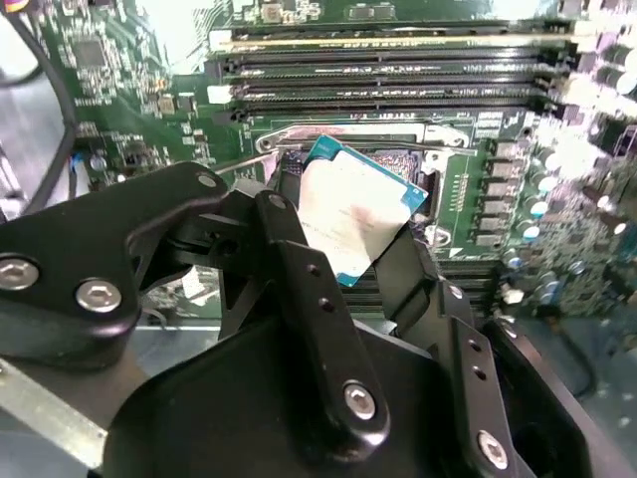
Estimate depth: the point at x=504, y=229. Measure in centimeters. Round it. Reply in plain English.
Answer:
Looking through the camera, the point at x=504, y=229 is about 22 centimeters away.
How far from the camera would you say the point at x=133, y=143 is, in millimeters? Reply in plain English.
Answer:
The point at x=133, y=143 is at a depth of 196 millimeters.
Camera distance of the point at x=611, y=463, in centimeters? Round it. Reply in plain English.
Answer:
The z-distance from the camera to the point at x=611, y=463 is 8 centimeters.
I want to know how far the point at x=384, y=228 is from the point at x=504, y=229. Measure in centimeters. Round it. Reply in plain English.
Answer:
Measured in 3D, the distance from the point at x=384, y=228 to the point at x=504, y=229 is 10 centimeters.
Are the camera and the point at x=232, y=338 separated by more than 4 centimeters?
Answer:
yes
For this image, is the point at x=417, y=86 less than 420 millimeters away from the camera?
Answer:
yes
